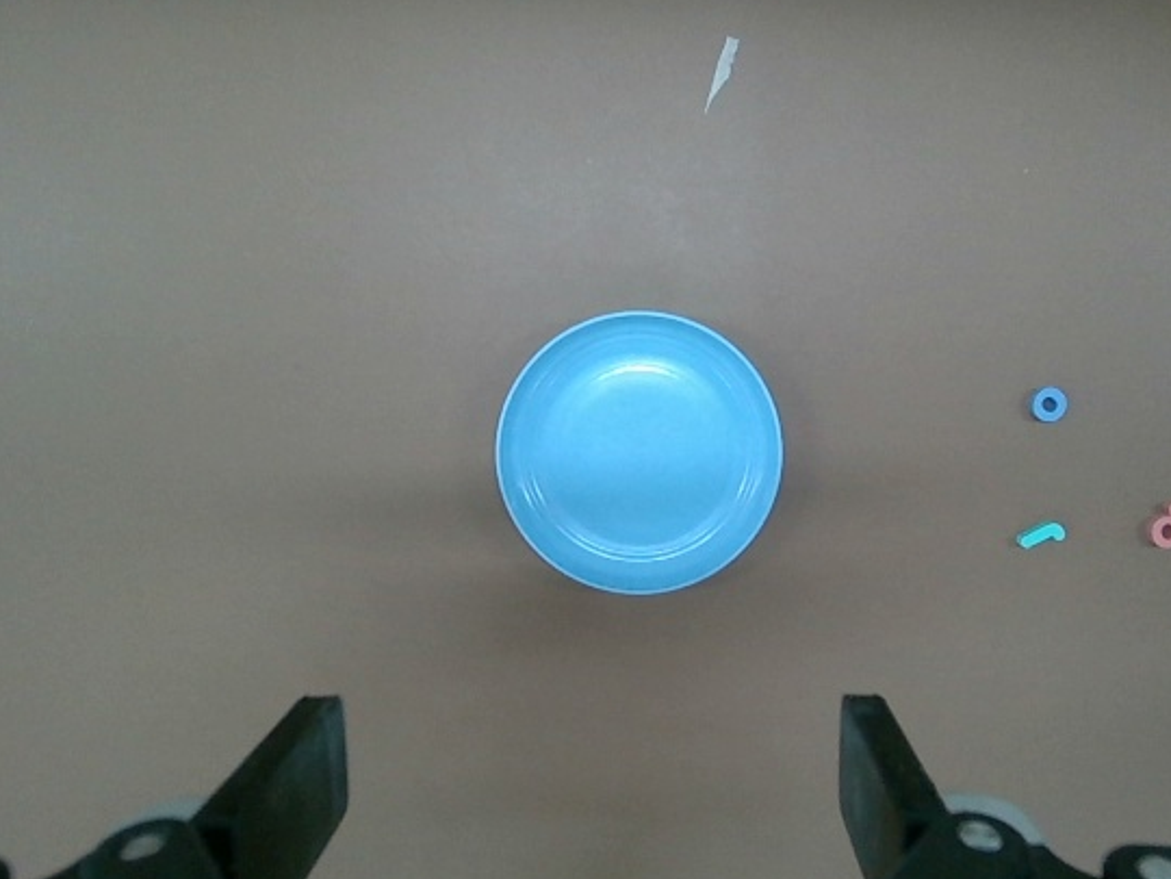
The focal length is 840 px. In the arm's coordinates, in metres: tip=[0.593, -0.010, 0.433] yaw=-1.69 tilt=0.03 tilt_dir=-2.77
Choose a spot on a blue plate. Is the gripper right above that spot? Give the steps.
Blue plate: at (638, 430)
Spot straight below the gripper: (624, 411)
Error right in the image ≈ 0.010 m
Error up in the image ≈ -0.014 m
Image right, in the arm's axes = (cos(yaw), sin(yaw)) = (cos(-1.69), sin(-1.69)) = (-0.119, -0.993)
Image up, in the arm's axes = (-sin(yaw), cos(yaw)) = (0.993, -0.119)
Move = error right · image right + error up · image up = 0.010 · (-0.119, -0.993) + (-0.014) · (0.993, -0.119) = (-0.015, -0.008) m
New position = tip + move = (0.593, -0.010) + (-0.015, -0.008) = (0.578, -0.018) m
Distance to move = √((-0.015)² + (-0.008)²) = 0.017 m
Lined up (within 0.02 m)? 0.017 < 0.02, so yes
